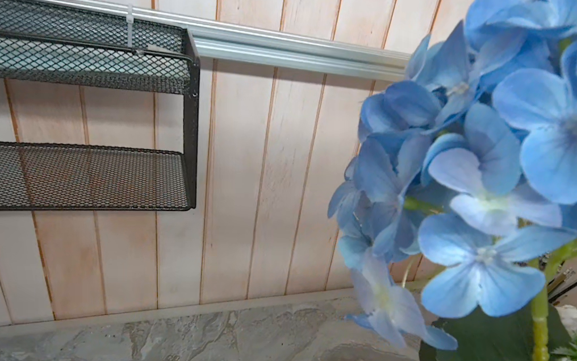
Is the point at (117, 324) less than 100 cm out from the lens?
yes
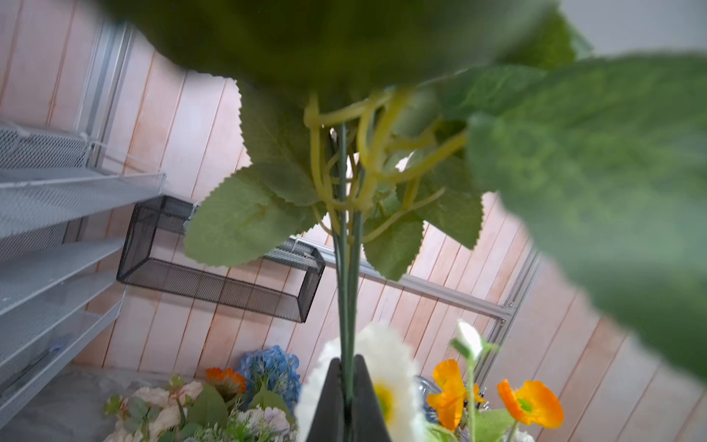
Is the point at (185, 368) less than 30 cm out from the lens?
no
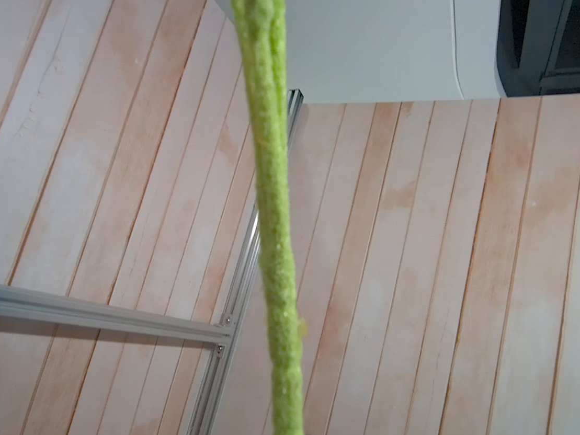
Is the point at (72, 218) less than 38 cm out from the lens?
no
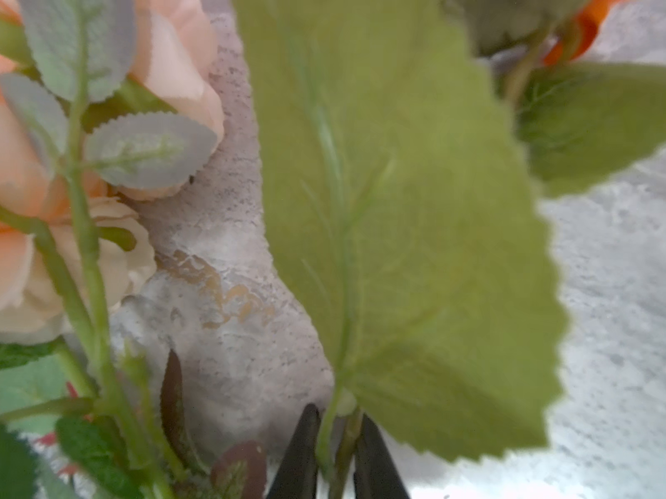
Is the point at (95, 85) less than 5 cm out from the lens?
no
